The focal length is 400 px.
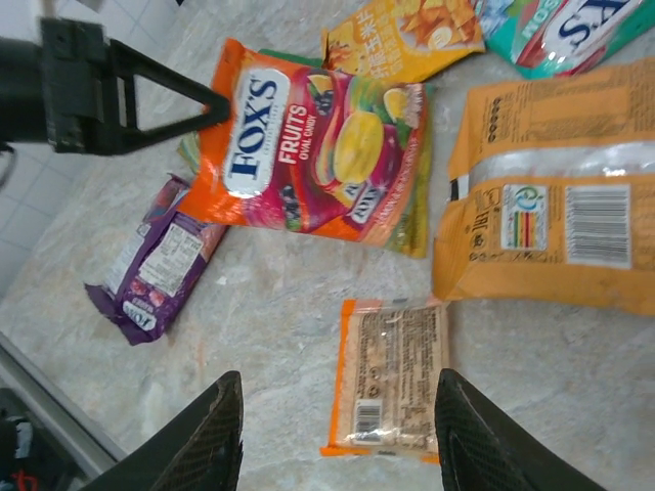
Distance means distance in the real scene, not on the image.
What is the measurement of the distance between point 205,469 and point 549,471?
60mm

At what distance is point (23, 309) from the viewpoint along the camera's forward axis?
0.537 meters

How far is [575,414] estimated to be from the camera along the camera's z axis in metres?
0.198

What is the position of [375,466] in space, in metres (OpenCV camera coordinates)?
(0.026, 0.130, 0.234)

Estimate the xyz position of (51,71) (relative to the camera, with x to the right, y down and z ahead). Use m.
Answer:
(-0.138, -0.087, 0.196)

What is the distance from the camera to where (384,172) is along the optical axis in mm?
278

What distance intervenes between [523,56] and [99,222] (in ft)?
1.704

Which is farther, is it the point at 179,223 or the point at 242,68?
the point at 179,223

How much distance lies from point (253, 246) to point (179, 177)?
0.141 meters

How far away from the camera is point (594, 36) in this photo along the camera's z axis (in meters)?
0.251

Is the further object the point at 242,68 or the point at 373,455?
the point at 242,68

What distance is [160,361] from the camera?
362 mm

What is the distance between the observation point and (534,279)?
20.8 cm

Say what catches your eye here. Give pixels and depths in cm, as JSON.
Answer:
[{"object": "small orange bar", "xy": [395, 372], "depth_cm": 23.7}]

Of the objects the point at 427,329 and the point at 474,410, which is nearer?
the point at 474,410

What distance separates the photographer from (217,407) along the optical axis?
0.080m

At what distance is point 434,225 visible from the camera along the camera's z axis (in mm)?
279

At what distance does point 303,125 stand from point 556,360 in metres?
0.210
